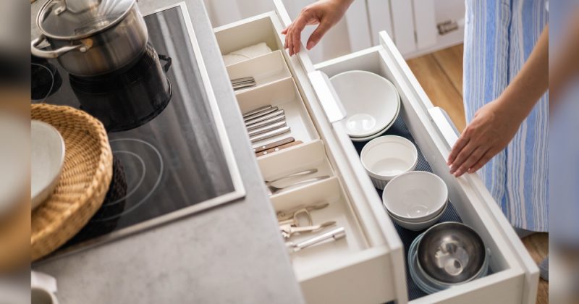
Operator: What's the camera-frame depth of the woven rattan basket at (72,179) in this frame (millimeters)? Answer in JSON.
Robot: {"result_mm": 1569}
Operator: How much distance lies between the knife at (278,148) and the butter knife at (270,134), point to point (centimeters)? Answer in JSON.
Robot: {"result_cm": 6.8}
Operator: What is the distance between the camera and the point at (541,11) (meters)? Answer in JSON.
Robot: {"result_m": 1.921}
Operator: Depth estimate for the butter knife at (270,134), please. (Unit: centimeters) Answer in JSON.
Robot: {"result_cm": 200.2}
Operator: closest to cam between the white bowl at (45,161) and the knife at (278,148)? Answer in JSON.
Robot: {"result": "white bowl"}
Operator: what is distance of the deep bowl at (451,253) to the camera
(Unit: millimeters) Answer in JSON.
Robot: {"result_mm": 1835}
